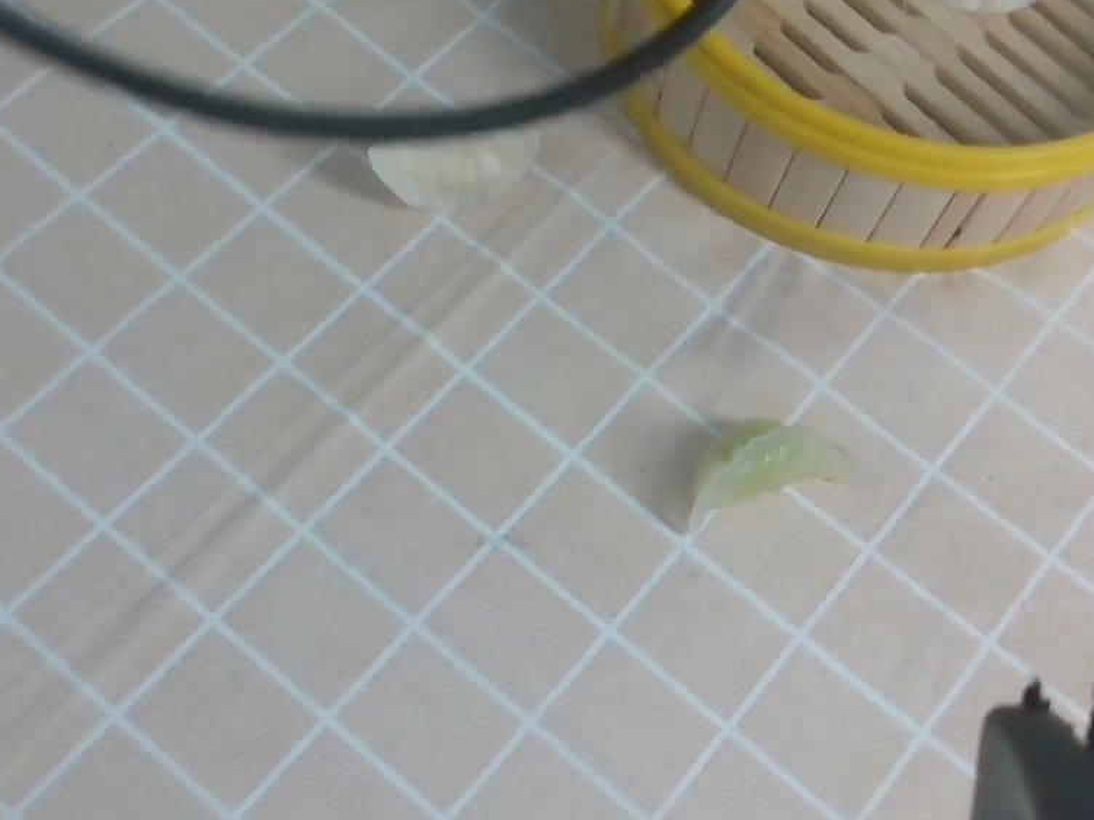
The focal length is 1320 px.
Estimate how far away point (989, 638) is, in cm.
43.9
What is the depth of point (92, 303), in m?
0.461
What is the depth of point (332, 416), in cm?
45.1
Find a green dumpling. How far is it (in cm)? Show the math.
Position in the image: (757, 463)
Endpoints: (693, 482), (826, 437)
Size in pixels = sqrt((826 - 693)^2 + (482 - 437)^2) = 140 px
Physical size ≈ 4.6 cm
Depth = focal length * physical size / size in pixels = 1320 * 4.6 / 140 = 43.4 cm
